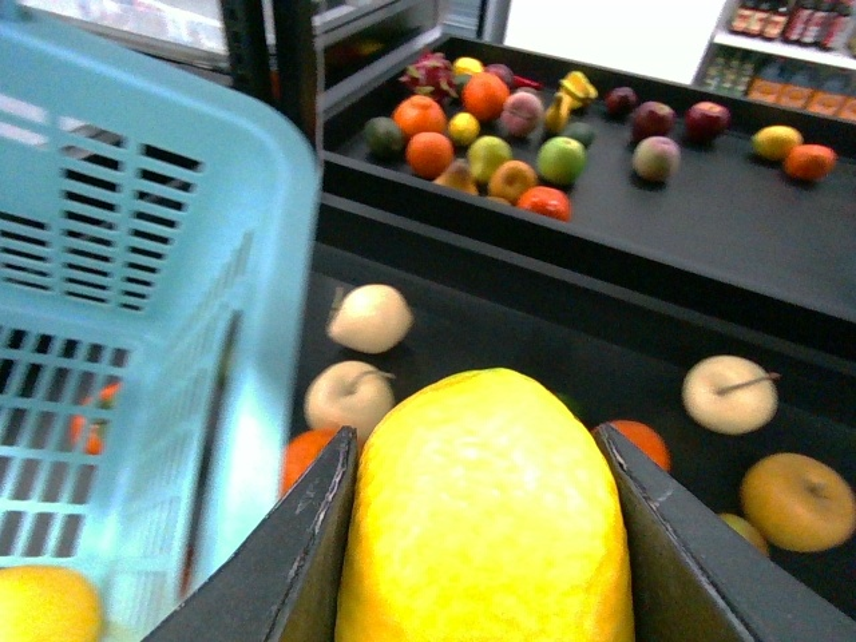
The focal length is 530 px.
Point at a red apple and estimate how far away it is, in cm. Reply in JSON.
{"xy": [705, 119], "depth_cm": 107.6}
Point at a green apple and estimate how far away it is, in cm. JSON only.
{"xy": [559, 161], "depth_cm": 91.2}
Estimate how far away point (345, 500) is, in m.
0.082
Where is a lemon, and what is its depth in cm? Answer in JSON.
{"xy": [488, 535], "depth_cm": 7.4}
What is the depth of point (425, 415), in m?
0.089
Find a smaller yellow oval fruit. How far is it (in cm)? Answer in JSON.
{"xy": [773, 141], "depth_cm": 105.7}
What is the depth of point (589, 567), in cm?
7.5
